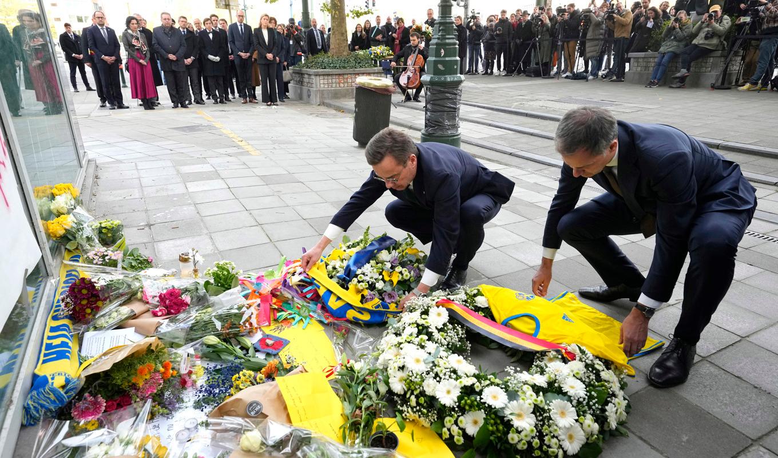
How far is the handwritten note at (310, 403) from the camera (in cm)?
221.1
